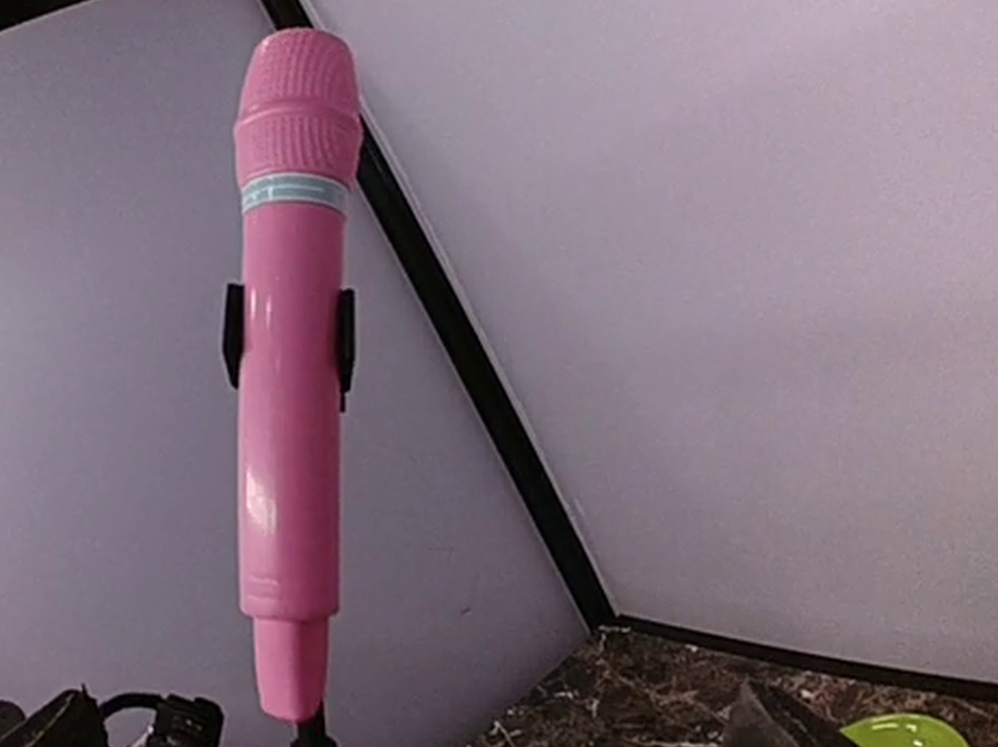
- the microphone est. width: 37 millimeters.
